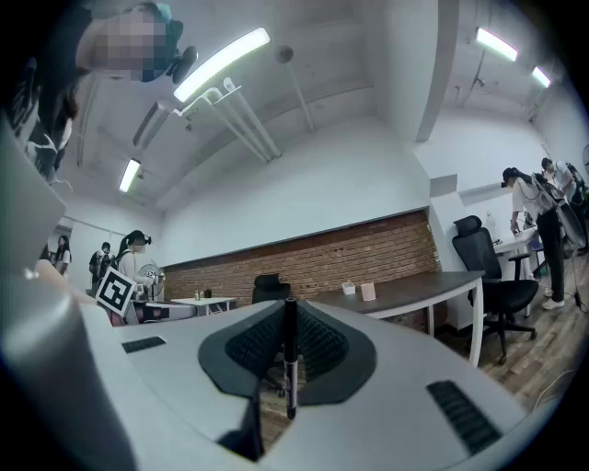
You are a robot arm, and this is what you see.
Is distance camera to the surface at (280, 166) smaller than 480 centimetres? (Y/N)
Y
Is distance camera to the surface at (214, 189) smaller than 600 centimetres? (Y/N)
Y
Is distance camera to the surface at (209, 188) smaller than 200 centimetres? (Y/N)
N
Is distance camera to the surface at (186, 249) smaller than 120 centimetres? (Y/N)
N
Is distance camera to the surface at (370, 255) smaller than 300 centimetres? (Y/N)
Y
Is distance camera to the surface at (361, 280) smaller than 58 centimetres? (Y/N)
N
